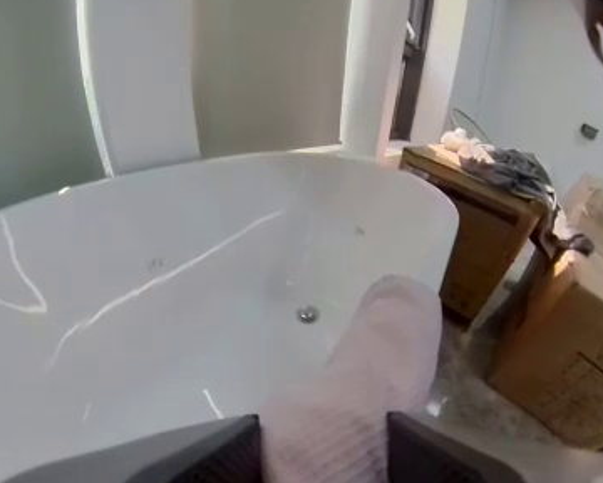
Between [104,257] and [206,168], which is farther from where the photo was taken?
[206,168]

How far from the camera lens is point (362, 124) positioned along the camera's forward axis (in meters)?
1.152

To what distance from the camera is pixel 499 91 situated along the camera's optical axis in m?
1.700

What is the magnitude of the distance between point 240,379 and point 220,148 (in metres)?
0.743

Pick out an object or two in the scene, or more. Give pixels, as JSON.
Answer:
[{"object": "pink cloth", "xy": [344, 388]}, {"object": "white column", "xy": [376, 20]}, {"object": "dark-framed window", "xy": [419, 29]}]

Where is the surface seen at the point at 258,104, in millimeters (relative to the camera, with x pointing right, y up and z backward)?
(-154, 498, -892)

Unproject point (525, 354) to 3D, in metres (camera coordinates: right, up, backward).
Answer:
(0.642, -0.290, -0.514)

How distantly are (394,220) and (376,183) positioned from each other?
0.116 m

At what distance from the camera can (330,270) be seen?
2.481 feet

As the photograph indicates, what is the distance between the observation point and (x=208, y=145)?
2.708ft

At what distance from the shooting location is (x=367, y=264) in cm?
70.6

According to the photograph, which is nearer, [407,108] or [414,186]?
[414,186]

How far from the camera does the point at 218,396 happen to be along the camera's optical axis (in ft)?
1.690

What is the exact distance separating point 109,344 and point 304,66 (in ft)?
3.689

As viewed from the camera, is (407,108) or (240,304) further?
(407,108)

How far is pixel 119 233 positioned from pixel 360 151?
106.2 centimetres

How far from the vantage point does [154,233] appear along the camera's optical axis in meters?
0.575

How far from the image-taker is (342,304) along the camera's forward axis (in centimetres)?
71.9
